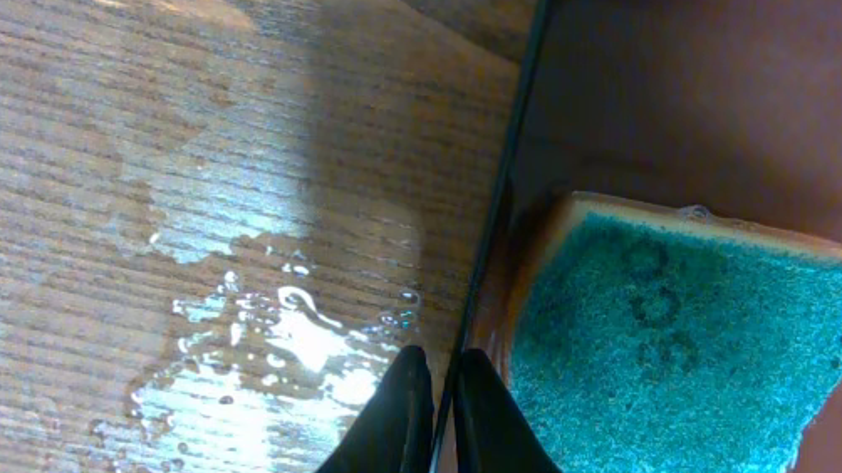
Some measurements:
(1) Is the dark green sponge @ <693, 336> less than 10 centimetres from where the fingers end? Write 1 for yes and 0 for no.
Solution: 1
